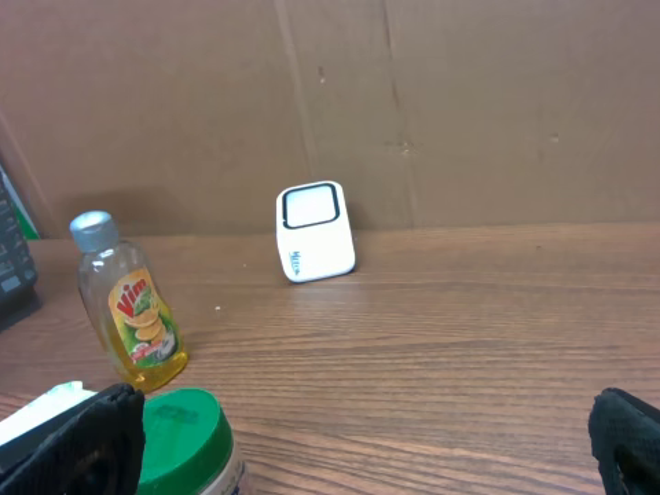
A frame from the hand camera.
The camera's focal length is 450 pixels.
(1) Can you estimate how wide the bottle at (127, 308) actually is?
Solution: Best guess: 63 millimeters.
(2) hey which is further back, the green-lidded jar or the bottle at (127, 308)
Solution: That's the bottle.
(3) From end to end, how long is the bottle at (127, 308)?
Solution: About 166 millimeters, I think.
(4) Between the bottle at (127, 308) and the green-lidded jar at (194, 466), what's the distance?
Solution: Somewhere around 203 millimeters.
